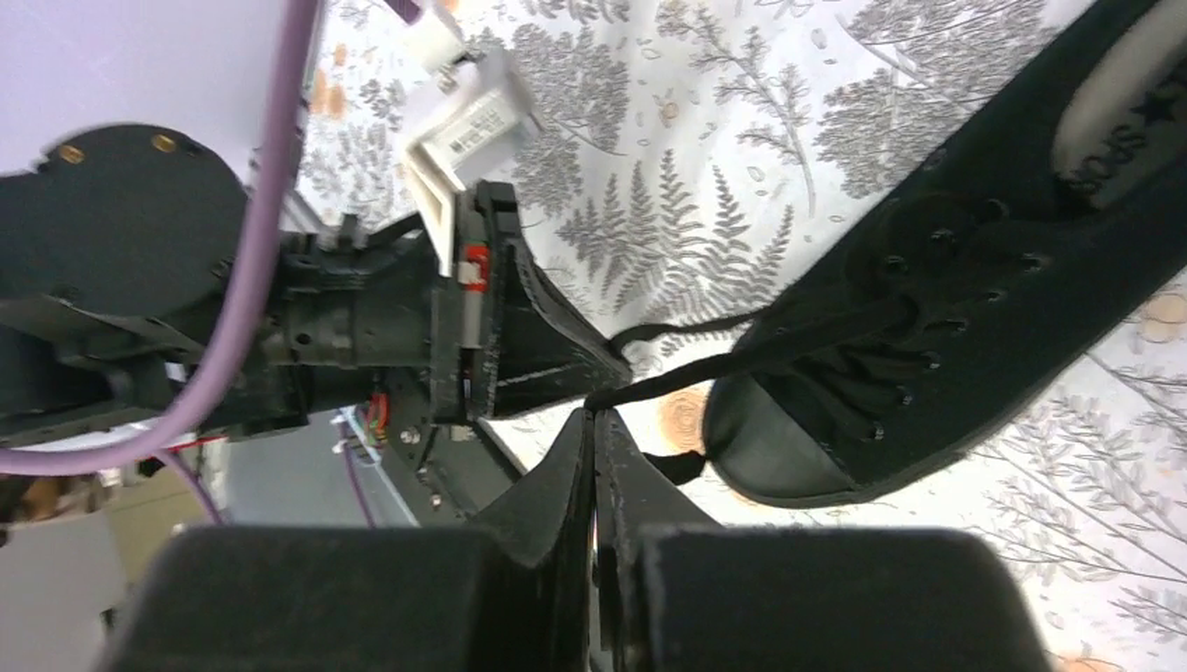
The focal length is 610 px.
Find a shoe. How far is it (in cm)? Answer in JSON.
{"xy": [1007, 255], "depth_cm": 17.9}
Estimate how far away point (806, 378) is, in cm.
22.2
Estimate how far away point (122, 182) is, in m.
0.164
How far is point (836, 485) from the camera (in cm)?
23.4
